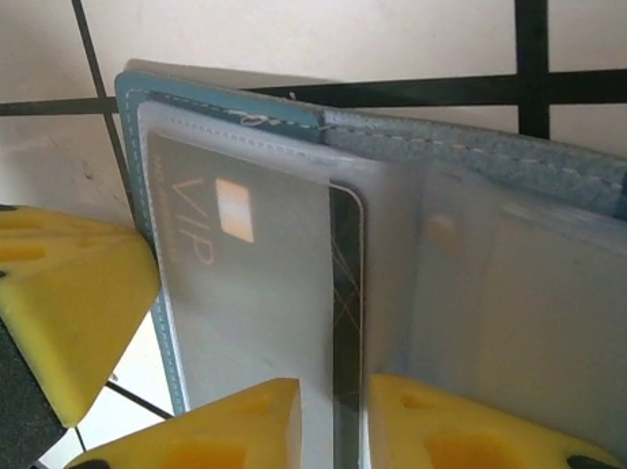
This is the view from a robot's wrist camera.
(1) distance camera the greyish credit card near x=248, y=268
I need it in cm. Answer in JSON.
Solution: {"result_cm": 10.0}
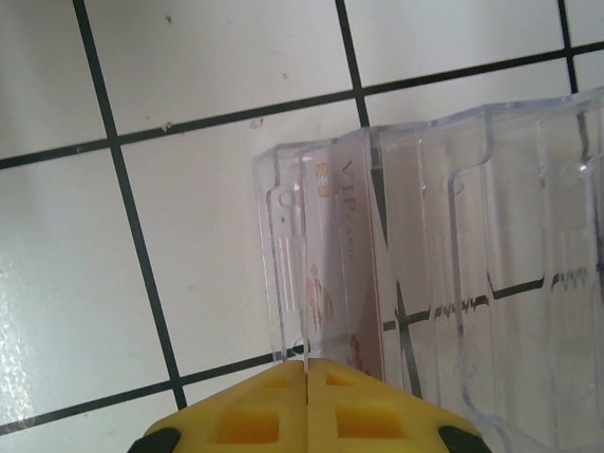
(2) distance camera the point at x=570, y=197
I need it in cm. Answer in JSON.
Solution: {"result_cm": 18.7}
